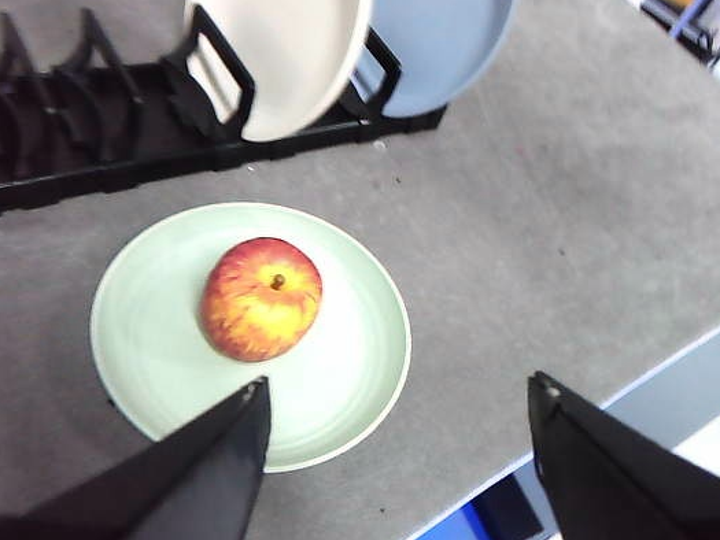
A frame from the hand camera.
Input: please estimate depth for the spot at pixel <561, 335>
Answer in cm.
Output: Close to 50.3 centimeters.
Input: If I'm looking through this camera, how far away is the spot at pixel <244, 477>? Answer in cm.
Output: Looks like 11.7 centimeters.
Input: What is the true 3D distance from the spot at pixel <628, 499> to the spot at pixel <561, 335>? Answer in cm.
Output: roughly 43.4 centimeters
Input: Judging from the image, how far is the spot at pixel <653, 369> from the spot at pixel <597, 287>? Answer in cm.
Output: About 8.5 centimeters.
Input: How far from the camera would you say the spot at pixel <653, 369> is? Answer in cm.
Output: Roughly 50.9 centimeters from the viewpoint.
